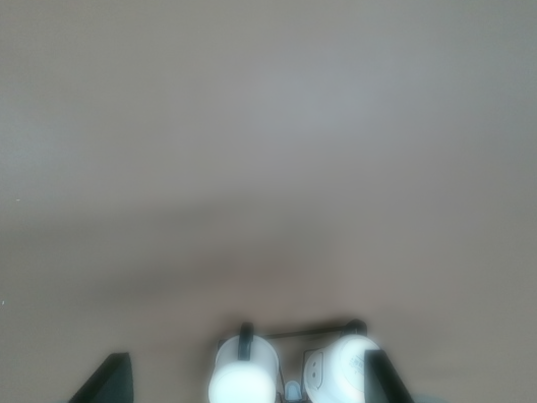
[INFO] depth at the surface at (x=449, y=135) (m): 0.586
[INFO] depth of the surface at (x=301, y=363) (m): 0.646
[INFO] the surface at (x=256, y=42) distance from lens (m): 0.568
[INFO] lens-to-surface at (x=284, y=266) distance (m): 0.621
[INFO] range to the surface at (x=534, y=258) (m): 0.614
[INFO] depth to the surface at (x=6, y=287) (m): 0.630
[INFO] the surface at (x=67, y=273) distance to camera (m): 0.626
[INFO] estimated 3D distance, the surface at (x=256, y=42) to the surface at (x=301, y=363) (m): 0.509
